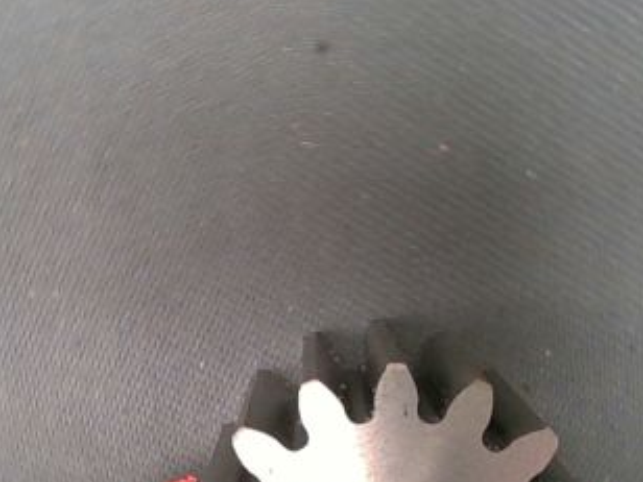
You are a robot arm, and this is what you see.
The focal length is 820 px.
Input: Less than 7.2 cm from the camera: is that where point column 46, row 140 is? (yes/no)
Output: no
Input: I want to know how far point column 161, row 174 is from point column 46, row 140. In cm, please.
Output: approx. 1.5 cm
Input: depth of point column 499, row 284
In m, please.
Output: approx. 0.106 m
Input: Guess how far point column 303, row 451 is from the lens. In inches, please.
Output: approx. 3.1 in
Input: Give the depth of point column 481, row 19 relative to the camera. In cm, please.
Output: approx. 10.3 cm
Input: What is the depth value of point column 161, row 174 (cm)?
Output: approx. 10.4 cm
